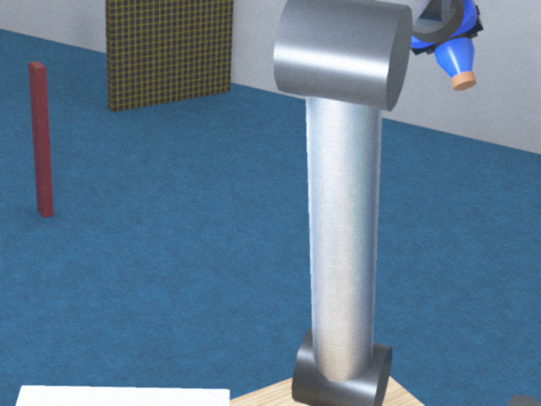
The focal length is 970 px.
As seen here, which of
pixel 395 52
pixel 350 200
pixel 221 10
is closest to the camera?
pixel 395 52

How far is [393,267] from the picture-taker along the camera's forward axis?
2.724 m

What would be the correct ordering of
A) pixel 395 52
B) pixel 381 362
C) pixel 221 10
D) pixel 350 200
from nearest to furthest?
pixel 395 52
pixel 350 200
pixel 381 362
pixel 221 10

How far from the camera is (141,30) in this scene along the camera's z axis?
11.647 feet

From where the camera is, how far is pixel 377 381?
3.161ft

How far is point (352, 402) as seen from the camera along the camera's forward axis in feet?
3.189

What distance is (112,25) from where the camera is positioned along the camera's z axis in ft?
11.410

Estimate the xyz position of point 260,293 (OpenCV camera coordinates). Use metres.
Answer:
(-0.026, 0.237, 2.568)

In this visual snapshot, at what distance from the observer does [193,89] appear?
12.402 ft

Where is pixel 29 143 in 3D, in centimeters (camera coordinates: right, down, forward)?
(-82.8, -20.4, 333.9)

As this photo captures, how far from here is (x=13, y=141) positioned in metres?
3.345

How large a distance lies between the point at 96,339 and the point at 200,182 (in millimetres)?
912

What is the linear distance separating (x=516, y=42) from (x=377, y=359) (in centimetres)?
262.1

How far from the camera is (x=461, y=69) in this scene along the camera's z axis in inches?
48.77

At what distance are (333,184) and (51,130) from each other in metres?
2.789

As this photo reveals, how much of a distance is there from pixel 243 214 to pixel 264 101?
3.165ft

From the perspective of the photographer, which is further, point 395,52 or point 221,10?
point 221,10

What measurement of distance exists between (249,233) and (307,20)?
2162 millimetres

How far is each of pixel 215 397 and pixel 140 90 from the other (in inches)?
116.00

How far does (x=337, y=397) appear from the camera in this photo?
0.976m

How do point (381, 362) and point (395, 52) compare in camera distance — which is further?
point (381, 362)

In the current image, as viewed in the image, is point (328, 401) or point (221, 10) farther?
point (221, 10)

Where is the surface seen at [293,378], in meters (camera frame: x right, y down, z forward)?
(0.024, 0.178, 0.988)
